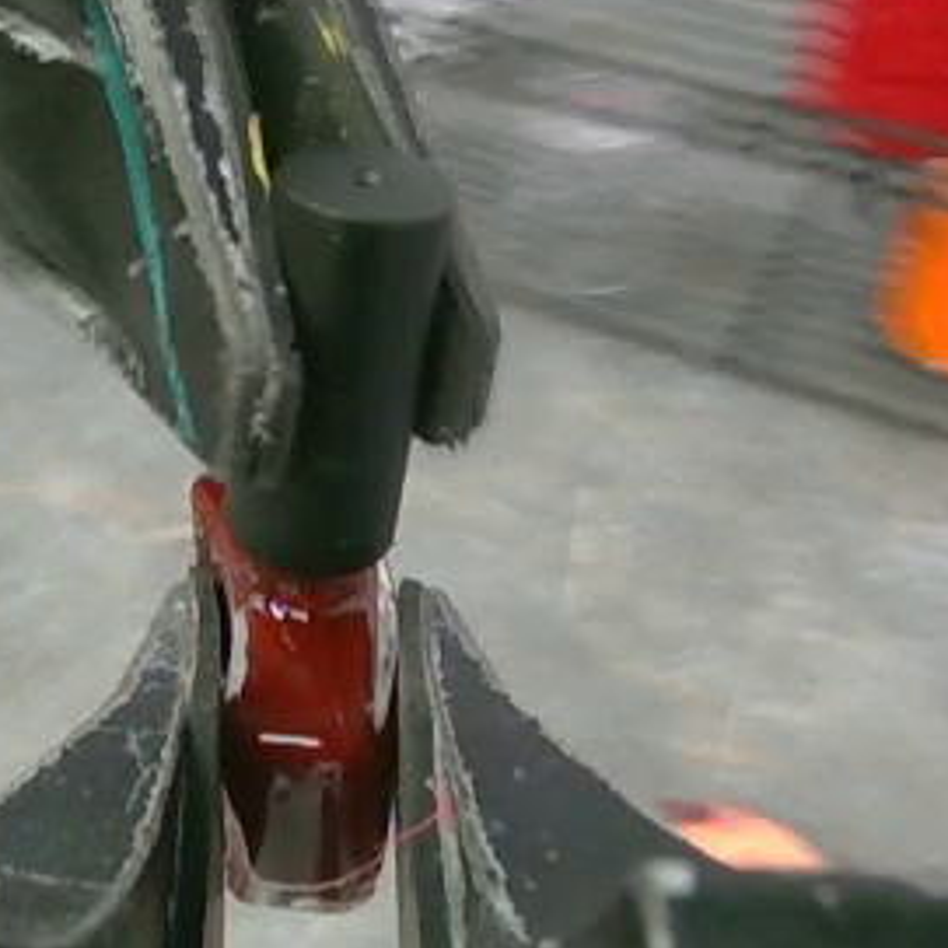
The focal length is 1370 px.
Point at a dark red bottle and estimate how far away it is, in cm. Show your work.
Position in the image: (313, 638)
Edges: (225, 699), (392, 682)
Apparent size = √((392 - 225)² + (699 - 682)²) = 168 px
Physical size ≈ 1.5 cm
Distance from the camera = focal length × physical size / apparent size = 1370 × 1.5 / 168 = 12.2 cm
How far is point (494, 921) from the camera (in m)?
0.069
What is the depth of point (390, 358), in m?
0.110
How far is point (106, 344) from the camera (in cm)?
13.2
